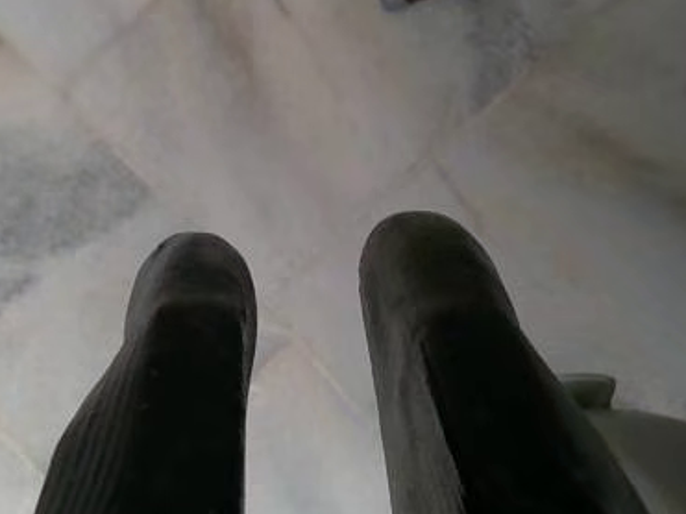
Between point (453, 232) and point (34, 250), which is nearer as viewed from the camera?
point (453, 232)

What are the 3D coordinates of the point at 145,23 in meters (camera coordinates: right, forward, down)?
(-0.178, 0.655, -0.212)

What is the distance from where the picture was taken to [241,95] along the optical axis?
2.143ft

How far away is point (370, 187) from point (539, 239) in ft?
0.487

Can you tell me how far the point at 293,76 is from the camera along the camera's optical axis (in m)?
0.653

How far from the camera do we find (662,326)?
643mm

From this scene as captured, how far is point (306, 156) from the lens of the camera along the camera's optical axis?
65.1 centimetres

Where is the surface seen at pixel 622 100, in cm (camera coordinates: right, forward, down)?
(23.0, 64.7, -13.1)

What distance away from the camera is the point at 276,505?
2.141ft

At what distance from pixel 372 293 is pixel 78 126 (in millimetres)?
621

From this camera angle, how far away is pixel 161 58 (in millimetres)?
654

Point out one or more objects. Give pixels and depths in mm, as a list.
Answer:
- floor (34,108): 654 mm

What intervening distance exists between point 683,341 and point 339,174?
30.9 centimetres

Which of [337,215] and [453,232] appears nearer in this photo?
[453,232]

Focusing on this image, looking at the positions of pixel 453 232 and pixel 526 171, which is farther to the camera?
pixel 526 171

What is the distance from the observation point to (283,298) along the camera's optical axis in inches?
25.65

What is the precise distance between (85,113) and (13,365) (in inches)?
9.33

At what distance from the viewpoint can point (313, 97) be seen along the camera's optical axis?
0.652 metres
